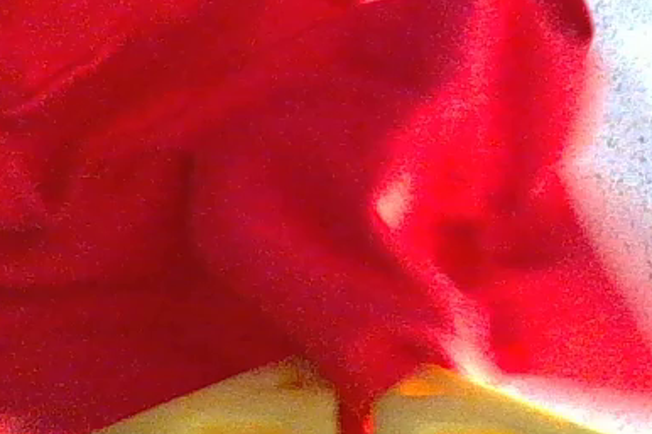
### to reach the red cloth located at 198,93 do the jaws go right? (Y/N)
N

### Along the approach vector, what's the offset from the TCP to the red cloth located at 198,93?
0.060 m

